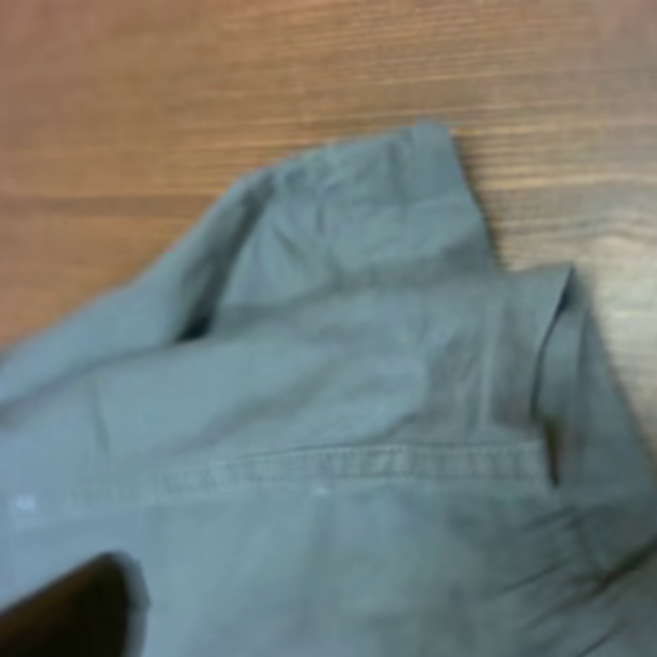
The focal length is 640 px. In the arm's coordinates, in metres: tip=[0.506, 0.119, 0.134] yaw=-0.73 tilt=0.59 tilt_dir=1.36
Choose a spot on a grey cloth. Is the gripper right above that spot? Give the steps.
Grey cloth: at (317, 422)
Where the gripper would land: (530, 484)
Error right in the picture ≈ -0.079 m
Error up in the picture ≈ 0.019 m
Picture right, in the arm's axes = (cos(yaw), sin(yaw)) = (cos(-0.73), sin(-0.73)) = (0.745, -0.667)
Picture up, in the arm's axes = (-sin(yaw), cos(yaw)) = (0.667, 0.745)
Move = error right * picture right + error up * picture up = -0.079 * (0.745, -0.667) + 0.019 * (0.667, 0.745) = (-0.046, 0.067) m
Goal = tip + move = (0.506, 0.119) + (-0.046, 0.067) = (0.460, 0.186) m
Distance to move = sqrt((-0.046)^2 + 0.067^2) = 0.081 m
Lined up (within 0.02 m)? 0.081 >= 0.02, so no
